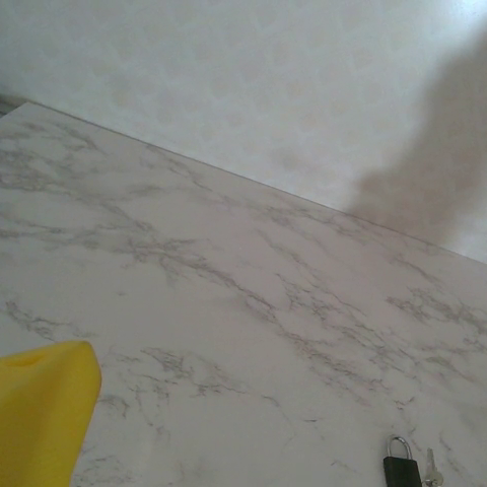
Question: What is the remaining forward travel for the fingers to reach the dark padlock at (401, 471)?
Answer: Around 13.7 cm

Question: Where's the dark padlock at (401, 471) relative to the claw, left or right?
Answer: Right

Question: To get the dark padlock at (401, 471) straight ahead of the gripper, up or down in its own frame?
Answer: Down

